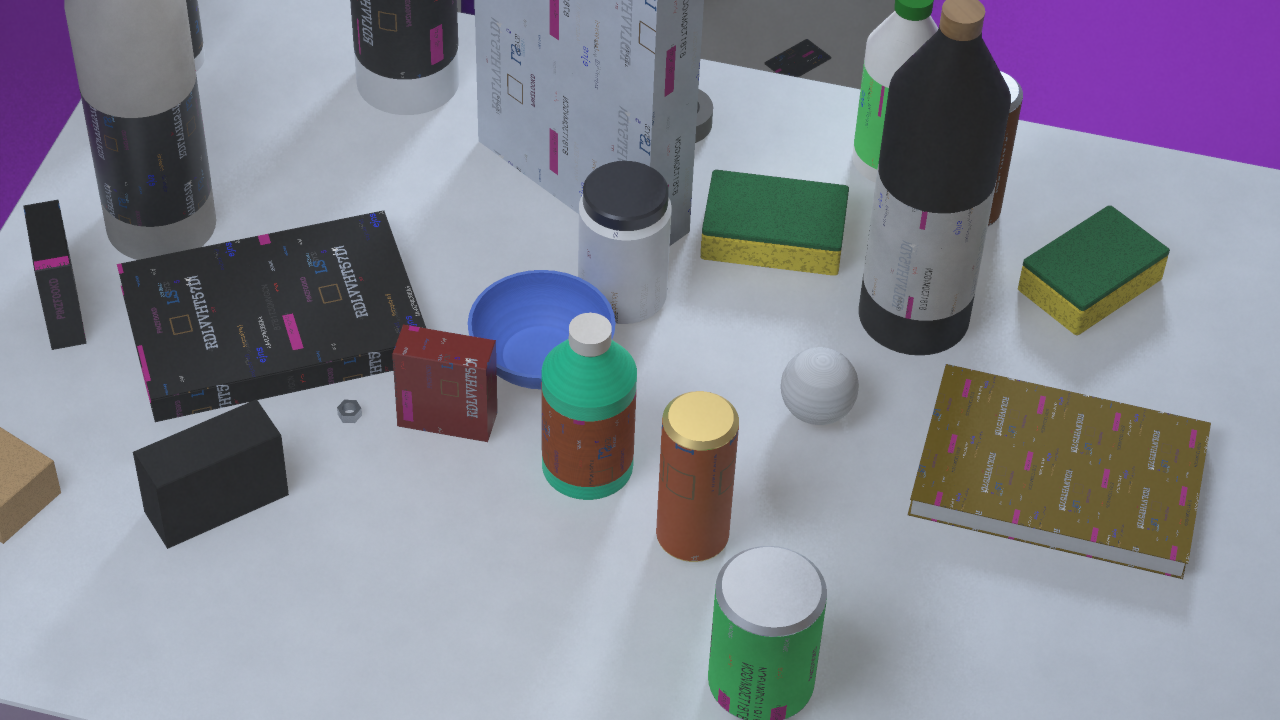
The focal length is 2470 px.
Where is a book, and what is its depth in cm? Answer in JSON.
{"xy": [1062, 471], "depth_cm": 182.3}
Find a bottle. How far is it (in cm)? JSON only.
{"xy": [588, 411], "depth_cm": 174.2}
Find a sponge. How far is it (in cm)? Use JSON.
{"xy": [774, 222], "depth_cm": 196.6}
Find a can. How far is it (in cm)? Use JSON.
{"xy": [766, 633], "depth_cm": 161.0}
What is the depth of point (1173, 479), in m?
1.820
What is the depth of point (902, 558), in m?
1.789
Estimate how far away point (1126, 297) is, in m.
1.956
